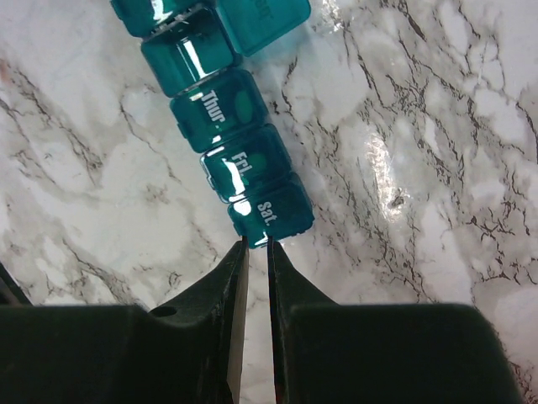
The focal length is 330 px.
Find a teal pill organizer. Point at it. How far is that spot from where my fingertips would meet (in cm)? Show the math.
Where the fingertips would meet: pixel (257, 247), depth ~ 14.9 cm
Teal pill organizer: pixel (224, 105), depth ~ 15.0 cm
Forward = object depth - fingertip depth = 15.0 - 14.9 = 0.1 cm
Right of the fingertips ~ -1.5 cm
Down from the fingertips ~ -6.4 cm
Distance = sqrt(forward**2 + right**2 + down**2) = sqrt(0.1**2 + (-1.5)**2 + (-6.4)**2) = 6.6 cm
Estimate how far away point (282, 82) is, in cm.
16.6
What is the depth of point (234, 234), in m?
0.204
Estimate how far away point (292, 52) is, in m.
0.160
